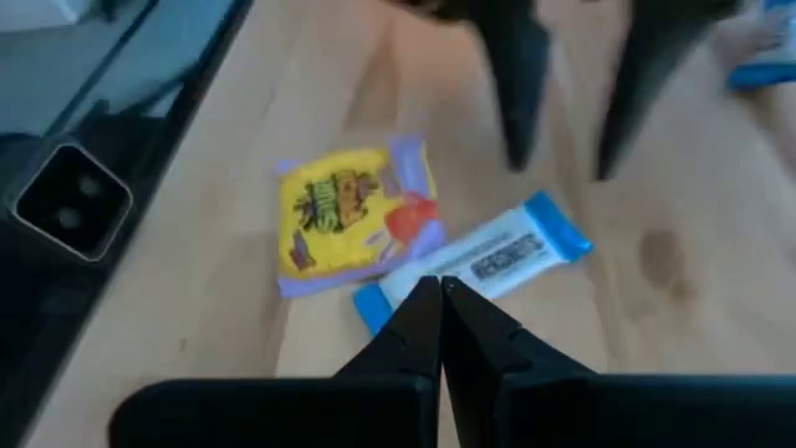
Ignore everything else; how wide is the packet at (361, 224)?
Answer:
2.9 inches
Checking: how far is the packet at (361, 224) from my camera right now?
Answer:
6.9 inches
